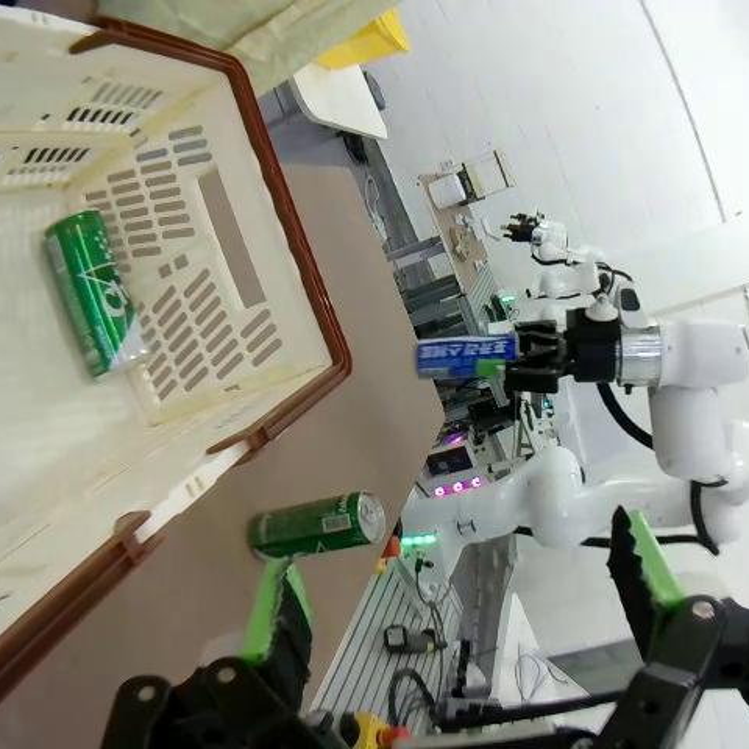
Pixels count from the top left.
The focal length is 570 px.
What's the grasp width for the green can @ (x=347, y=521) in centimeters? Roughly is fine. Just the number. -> 5
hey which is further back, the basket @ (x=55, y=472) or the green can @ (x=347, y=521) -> green can
